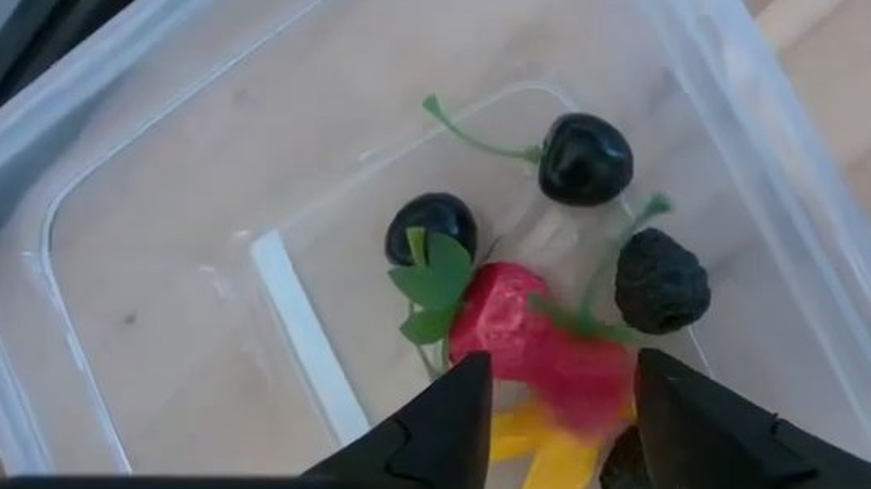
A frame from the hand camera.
Q: After img = np.fliplr(img), which side of the red strawberry located at (498, 328) is the small dark berry located at (661, 290) on, right or left?
1) right
2) left
A: 2) left
Q: Someone told to hand over the right one of the dark cherry located at (437, 211) and the small dark berry located at (661, 290), as seen in this photo, gives the dark cherry located at (437, 211). Was that wrong?
1) no
2) yes
A: 2) yes
Q: A horizontal line sweeps up the photo from the bottom edge. Which of the dark cherry located at (437, 211) or the red strawberry located at (498, 328) does it touch first?
1) the red strawberry
2) the dark cherry
A: 1) the red strawberry
Q: A scan reads the image's pixels row by row starting from the top. Which does it reach first, the dark cherry located at (437, 211) or the red strawberry located at (498, 328)?
1) the dark cherry
2) the red strawberry
A: 1) the dark cherry
